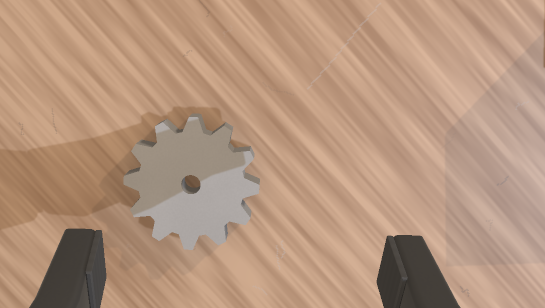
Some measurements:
<question>Tell me the distance between the camera and the gear at (185, 200). I need it in m. Return JSON.</question>
<answer>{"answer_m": 0.249}</answer>
<question>How far does the point at (209, 136) lie from the point of view of this shot? I need it in m. Return JSON.</question>
<answer>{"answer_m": 0.244}</answer>
<question>how far away is the point at (313, 140) from the camera in this shot
I need it in m. Return JSON.</question>
<answer>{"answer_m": 0.256}</answer>
